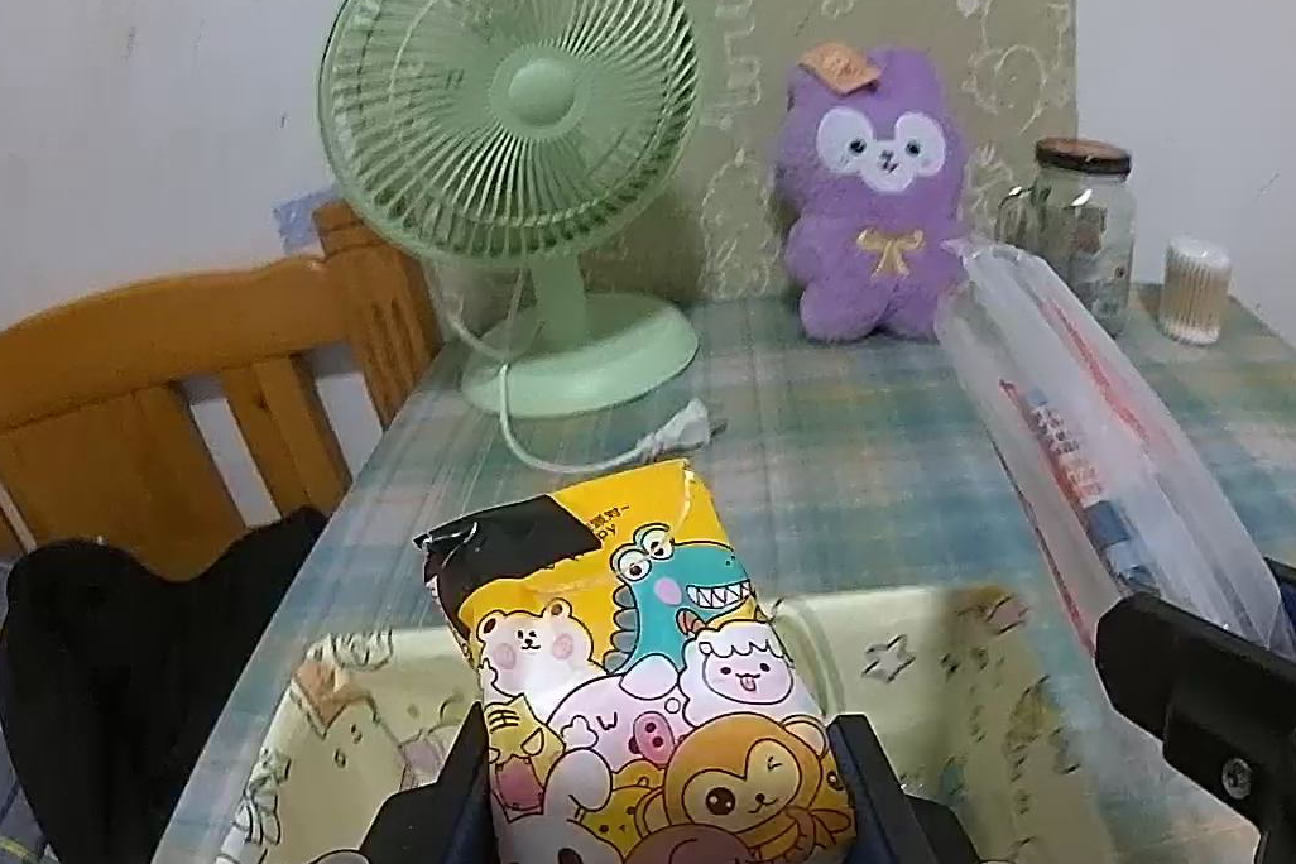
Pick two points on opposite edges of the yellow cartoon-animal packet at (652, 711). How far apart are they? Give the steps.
Real size ≈ 4.5 cm
Endpoints: (488, 754), (799, 673)
Size in pixels = √((799 - 488)² + (754 - 673)²) = 321 px
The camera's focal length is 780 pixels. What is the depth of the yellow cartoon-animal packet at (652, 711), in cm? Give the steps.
Distance = focal length × real size / size in pixels = 780 × 4.5 / 321 = 10.9 cm
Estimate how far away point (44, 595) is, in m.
0.56
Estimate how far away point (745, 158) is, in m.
0.56
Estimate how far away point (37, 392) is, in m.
0.65
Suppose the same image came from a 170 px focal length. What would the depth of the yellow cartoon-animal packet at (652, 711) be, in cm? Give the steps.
Distance = focal length × real size / size in pixels = 170 × 4.5 / 321 = 2.4 cm
